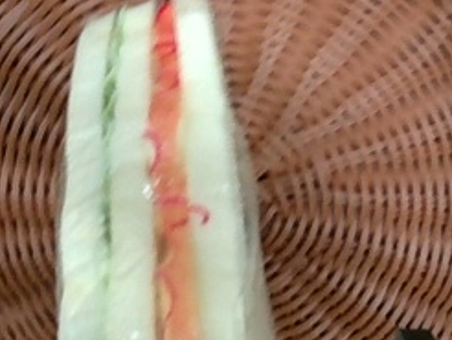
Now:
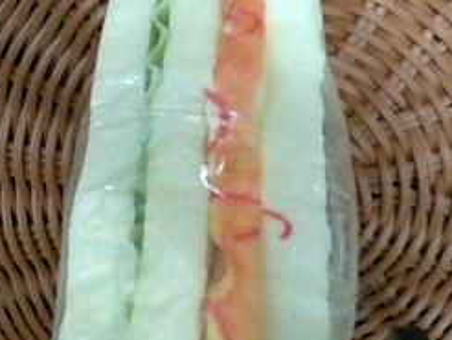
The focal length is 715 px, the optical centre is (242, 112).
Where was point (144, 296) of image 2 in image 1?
[113, 269]
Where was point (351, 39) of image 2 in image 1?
[254, 82]
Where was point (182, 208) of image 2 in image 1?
[135, 211]
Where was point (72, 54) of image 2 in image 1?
[49, 119]
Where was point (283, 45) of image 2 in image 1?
[195, 94]
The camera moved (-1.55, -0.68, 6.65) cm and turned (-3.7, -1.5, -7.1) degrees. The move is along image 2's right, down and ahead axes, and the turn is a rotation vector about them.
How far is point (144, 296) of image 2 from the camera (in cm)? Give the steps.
Same point in image 1: (113, 269)
Lens distortion: small
Corrected for the turn = (113, 269) rotated by (3.7, 1.5, 7.1) degrees = (118, 205)
Parallax in y = 205 - 296 = -91 px
Pixels from centre = 205 - 112 = 93 px
Depth = (focal length * move down - pixels from centre * move ahead) / parallax = (715 * (-0.68) - 93 * 6.65) / (-91) = (-486.2 - 618.45) / (-91) = -1104.65 / (-91) = 12.1 cm
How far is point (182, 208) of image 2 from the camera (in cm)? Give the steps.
Same point in image 1: (135, 211)
Lens distortion: small
Corrected for the turn = (135, 211) rotated by (3.7, 1.5, 7.1) degrees = (146, 151)
Parallax in y = 151 - 208 = -57 px
Pixels from centre = 151 - 112 = 39 px
Depth = (focal length * move down - pixels from centre * move ahead) / parallax = (715 * (-0.68) - 39 * 6.65) / (-57) = (-486.2 - 259.35) / (-57) = -745.55 / (-57) = 13.1 cm
